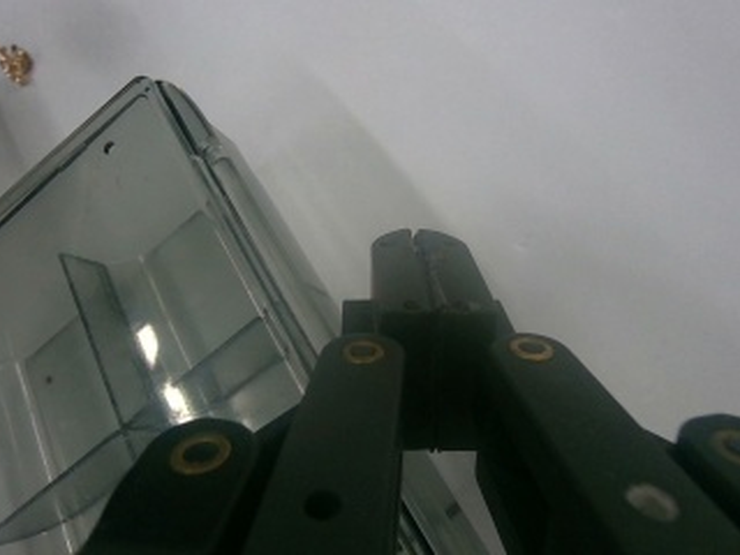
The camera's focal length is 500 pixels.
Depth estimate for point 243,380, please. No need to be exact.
About 15 centimeters from the camera.
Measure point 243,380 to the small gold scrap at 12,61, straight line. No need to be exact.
approx 19 centimeters
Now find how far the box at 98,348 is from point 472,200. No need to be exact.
It's about 14 centimeters.
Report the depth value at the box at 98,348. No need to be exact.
That's 18 centimeters.
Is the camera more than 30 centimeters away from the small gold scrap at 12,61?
No
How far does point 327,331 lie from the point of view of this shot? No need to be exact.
14 centimeters, roughly.
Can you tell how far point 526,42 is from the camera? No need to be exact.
About 14 centimeters from the camera.
